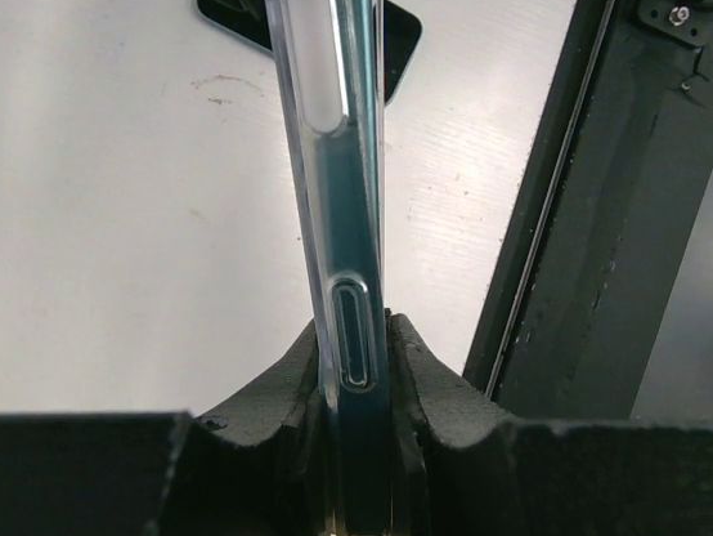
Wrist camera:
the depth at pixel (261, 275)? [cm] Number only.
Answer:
36.6
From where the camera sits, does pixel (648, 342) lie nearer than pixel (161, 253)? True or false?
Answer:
false
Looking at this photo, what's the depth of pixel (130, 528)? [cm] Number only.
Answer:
3.0
